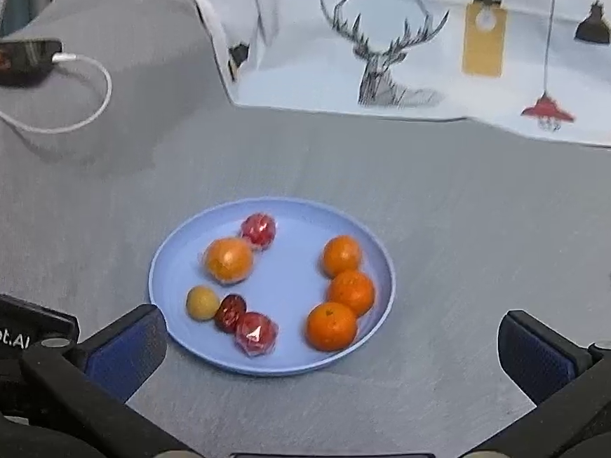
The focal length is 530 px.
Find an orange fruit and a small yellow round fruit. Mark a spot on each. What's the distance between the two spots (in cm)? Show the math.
Orange fruit: at (332, 325), depth ≈ 37.7 cm
Small yellow round fruit: at (203, 302), depth ≈ 39.7 cm
Difference across the image ≈ 10.1 cm
Depth difference = 39.7 − 37.7 = 2.0 cm
Straight-line distance = √(difference across the image² + depth difference²) = √(10.1² + 2.0²) = 10.3 cm
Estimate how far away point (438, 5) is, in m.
0.752
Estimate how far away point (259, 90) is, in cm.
74.1
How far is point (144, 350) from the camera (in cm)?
11.5
